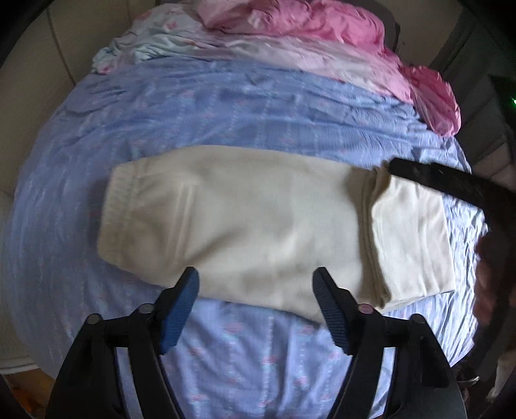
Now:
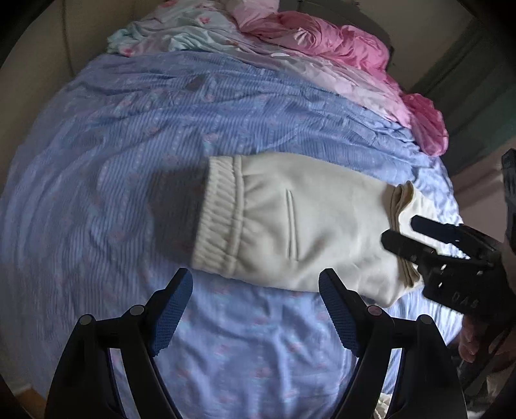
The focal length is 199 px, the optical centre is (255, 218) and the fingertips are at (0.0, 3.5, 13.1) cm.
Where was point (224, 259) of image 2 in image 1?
[114, 255]
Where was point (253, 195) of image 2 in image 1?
[143, 196]
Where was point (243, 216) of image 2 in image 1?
[131, 216]
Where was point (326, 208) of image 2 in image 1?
[241, 202]
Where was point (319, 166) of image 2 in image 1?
[233, 154]
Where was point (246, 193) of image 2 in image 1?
[138, 194]
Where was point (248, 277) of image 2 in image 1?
[136, 273]
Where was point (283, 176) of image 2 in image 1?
[187, 172]
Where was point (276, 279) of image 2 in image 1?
[155, 277]
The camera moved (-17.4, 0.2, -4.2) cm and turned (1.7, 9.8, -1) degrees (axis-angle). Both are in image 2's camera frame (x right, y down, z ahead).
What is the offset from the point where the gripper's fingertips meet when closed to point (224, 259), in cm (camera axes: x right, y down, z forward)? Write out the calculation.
In image 1: (114, 255)
Lens distortion: too large to triangulate
Depth by eye: about 20.9 cm
Right of the camera = (x - centre x) * depth / focal length = (224 - 255) * 20.9 / 199 = -3.3 cm
Down from the camera = (y - centre y) * depth / focal length = (259 - 218) * 20.9 / 199 = 4.3 cm
From the fingertips = (right, down, depth) - fingertips = (-3.3, 4.3, 20.9) - (0.0, 3.5, 13.1) = (-3.3, 0.8, 7.8) cm
Between the fingers? no
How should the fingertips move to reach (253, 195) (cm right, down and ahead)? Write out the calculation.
In image 1: (143, 196)
Lens distortion: too large to triangulate
Depth by eye: about 24.0 cm
Right of the camera = (x - centre x) * depth / focal length = (253 - 255) * 24.0 / 199 = -0.2 cm
Down from the camera = (y - centre y) * depth / focal length = (195 - 218) * 24.0 / 199 = -2.8 cm
From the fingertips = (right, down, depth) - fingertips = (-0.2, -2.8, 24.0) - (0.0, 3.5, 13.1) = (-0.2, -6.3, 10.9) cm
Between the fingers? no
